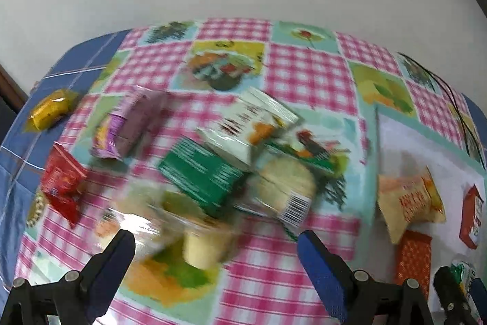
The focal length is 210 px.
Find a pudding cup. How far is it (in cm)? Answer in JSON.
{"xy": [205, 245], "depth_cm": 14.7}
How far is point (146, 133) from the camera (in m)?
0.24
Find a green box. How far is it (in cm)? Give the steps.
Pixel: (199, 175)
Edge pixels: (170, 150), (234, 197)
Size in pixels = √((234 − 170)² + (197 − 150)²) = 79 px
Actual size ≈ 7.2 cm
Distance from the camera = focal length × actual size ÷ size in pixels = 210 × 7.2 ÷ 79 = 19.1 cm
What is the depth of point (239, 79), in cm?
25.0
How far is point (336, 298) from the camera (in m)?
0.06
